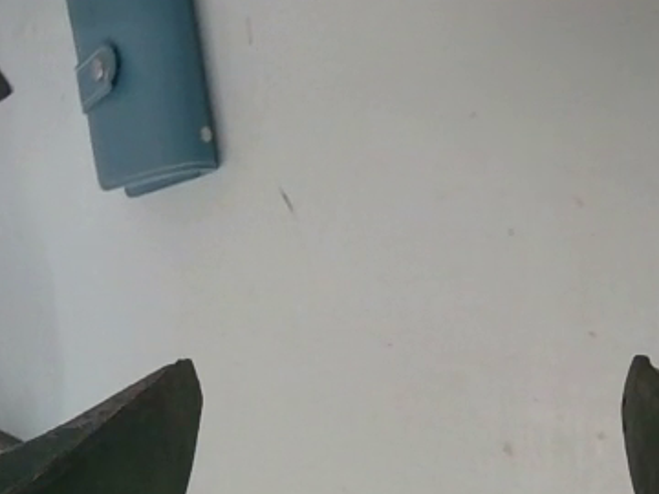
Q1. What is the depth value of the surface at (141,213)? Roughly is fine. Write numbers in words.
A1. Forty centimetres

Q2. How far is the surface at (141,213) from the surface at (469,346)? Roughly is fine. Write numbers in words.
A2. Twenty centimetres

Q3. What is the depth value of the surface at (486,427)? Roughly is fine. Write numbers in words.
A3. Twenty-seven centimetres

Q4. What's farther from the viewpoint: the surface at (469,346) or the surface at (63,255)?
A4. The surface at (63,255)

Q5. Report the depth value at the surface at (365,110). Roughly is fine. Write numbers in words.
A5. Thirty centimetres

